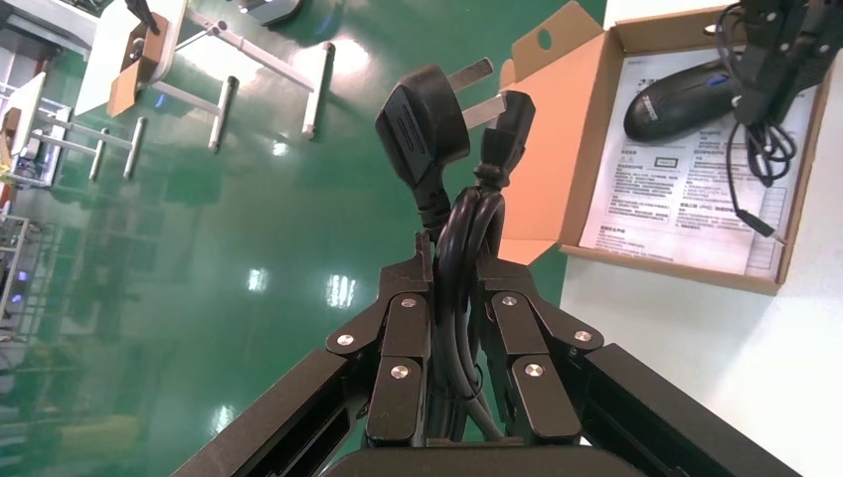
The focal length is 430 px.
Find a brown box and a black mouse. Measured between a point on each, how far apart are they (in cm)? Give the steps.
Brown box: at (566, 75), depth ~ 51.6 cm
Black mouse: at (686, 99), depth ~ 42.1 cm
Offset in the image plane ~ 10.6 cm
Depth offset = 51.6 - 42.1 = 9.5 cm
Total distance = sqrt(offset in the image plane**2 + depth offset**2) = sqrt(10.6**2 + 9.5**2) = 14.2 cm
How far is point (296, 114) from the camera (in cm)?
208.8
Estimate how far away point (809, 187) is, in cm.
38.8
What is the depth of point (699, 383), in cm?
41.0
